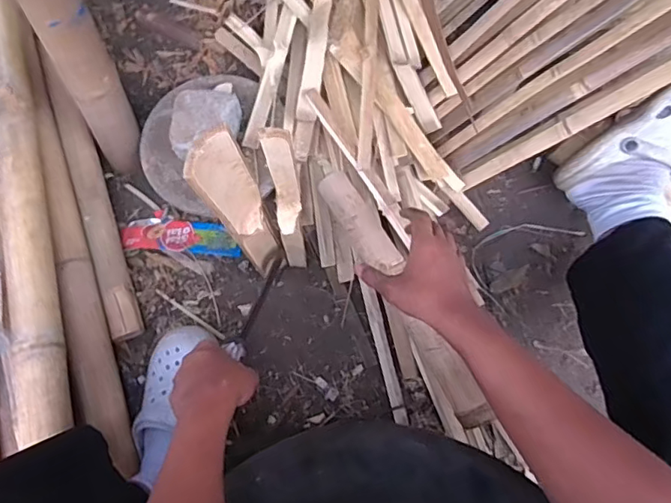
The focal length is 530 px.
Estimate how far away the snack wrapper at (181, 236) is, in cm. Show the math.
Edge pixels: (121, 233), (237, 244)
Physical size: about 19.9 cm
Size in pixels = sqrt((237 - 121)^2 + (244 - 233)^2) = 117 px
Depth = focal length * physical size / size in pixels = 530 * 19.9 / 117 = 90.1 cm
